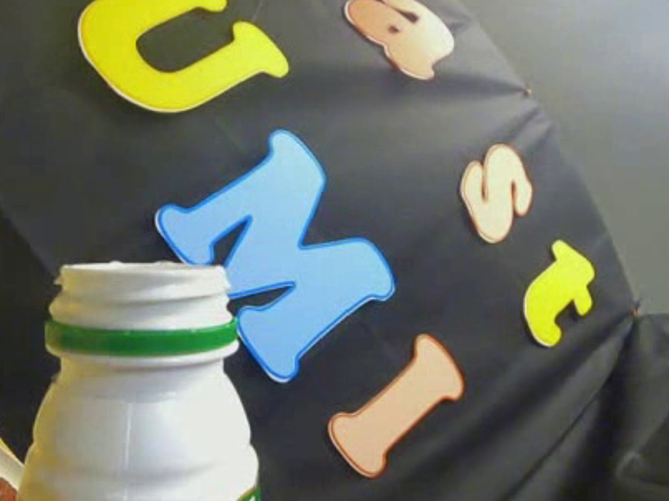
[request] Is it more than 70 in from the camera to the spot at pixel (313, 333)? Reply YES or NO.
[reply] NO
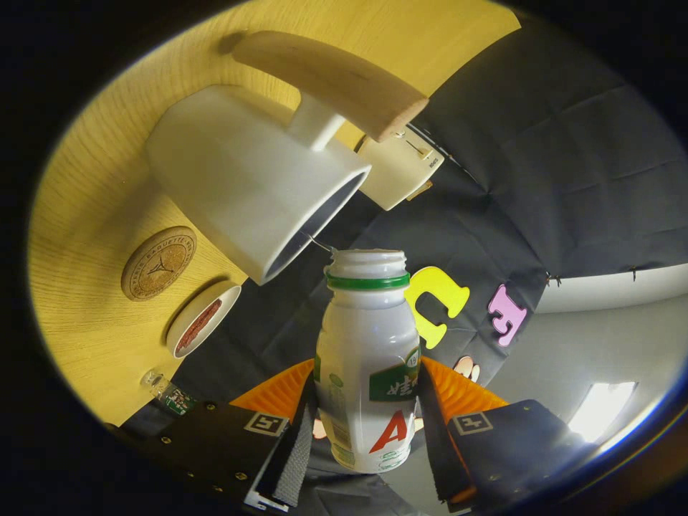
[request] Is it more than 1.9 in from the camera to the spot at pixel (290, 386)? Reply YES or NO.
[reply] YES
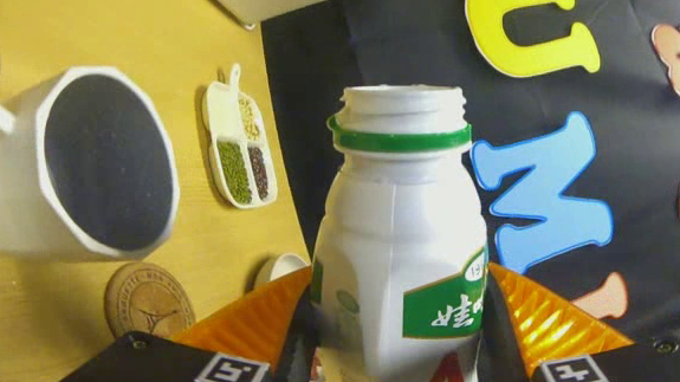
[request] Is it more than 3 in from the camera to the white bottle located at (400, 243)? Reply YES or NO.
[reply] YES
